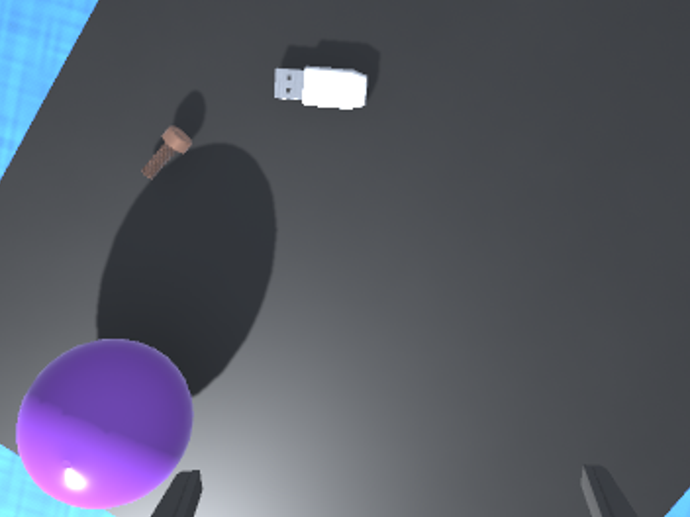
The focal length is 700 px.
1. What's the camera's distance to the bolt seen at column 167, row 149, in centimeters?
29.2
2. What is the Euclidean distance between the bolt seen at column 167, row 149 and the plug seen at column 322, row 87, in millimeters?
70
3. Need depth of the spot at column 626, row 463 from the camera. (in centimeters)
30.9
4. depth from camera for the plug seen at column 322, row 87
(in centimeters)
27.8
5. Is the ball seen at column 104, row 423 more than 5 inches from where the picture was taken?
yes
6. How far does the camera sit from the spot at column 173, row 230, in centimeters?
30.9
